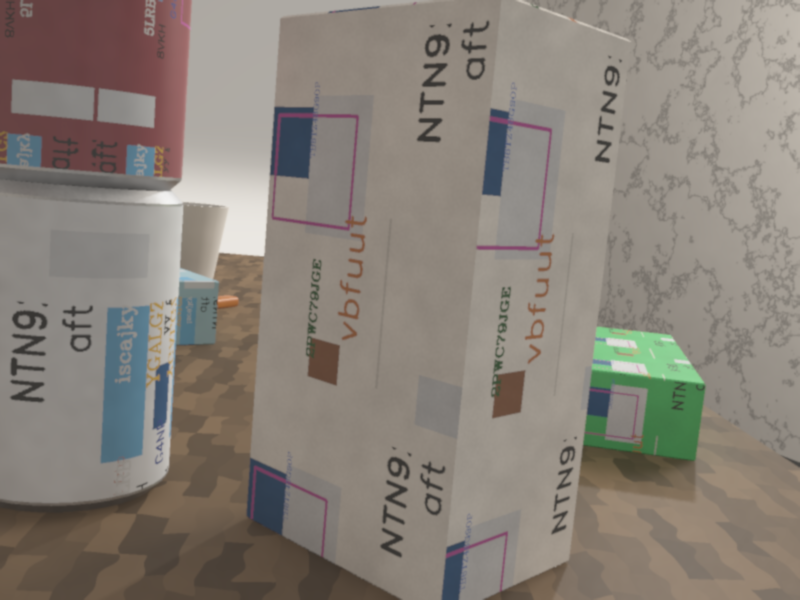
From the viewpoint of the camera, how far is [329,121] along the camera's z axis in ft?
0.879

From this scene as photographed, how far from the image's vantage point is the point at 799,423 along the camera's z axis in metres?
3.376

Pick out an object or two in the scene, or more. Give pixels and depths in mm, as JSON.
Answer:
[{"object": "can", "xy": [85, 343], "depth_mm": 286}]

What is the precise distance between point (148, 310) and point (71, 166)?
0.054 meters

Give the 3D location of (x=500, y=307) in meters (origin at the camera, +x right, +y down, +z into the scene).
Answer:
(0.028, 0.002, 0.242)

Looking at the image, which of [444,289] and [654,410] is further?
[654,410]

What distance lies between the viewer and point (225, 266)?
3.571ft

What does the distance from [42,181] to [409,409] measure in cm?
13.9

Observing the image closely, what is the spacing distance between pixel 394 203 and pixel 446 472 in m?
0.077

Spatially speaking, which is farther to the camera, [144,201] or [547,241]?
[144,201]

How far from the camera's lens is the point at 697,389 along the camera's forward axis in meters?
0.418

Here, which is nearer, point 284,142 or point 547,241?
point 547,241

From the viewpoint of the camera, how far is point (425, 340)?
0.244 m

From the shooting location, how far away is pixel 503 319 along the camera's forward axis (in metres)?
0.244

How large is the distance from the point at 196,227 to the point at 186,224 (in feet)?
0.035

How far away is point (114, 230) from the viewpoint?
285mm

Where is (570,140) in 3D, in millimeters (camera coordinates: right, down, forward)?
(50, -46, 254)

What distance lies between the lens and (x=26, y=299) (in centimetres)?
28.0
